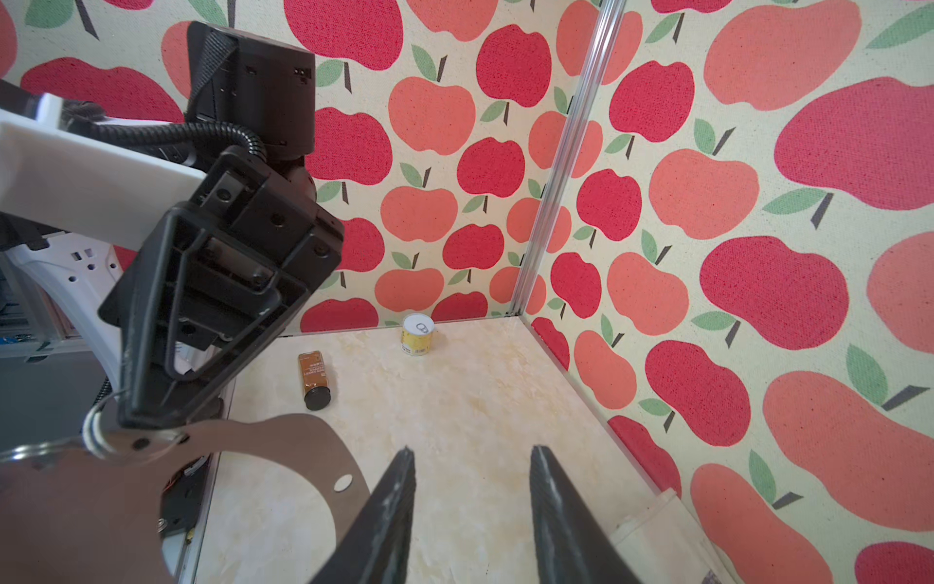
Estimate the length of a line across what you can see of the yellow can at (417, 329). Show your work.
True size ≈ 9.3 cm
Opposite edges: (411, 354), (422, 314)
Apparent size = √((422 - 411)² + (354 - 314)²) = 41 px
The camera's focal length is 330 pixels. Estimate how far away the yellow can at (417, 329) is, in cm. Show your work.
Depth = focal length × true size / apparent size = 330 × 9.3 / 41 = 74.9 cm
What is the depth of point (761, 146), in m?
0.509
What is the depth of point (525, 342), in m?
0.911
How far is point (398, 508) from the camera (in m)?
0.077
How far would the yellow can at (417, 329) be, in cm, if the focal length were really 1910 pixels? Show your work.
Depth = focal length × true size / apparent size = 1910 × 9.3 / 41 = 433.2 cm
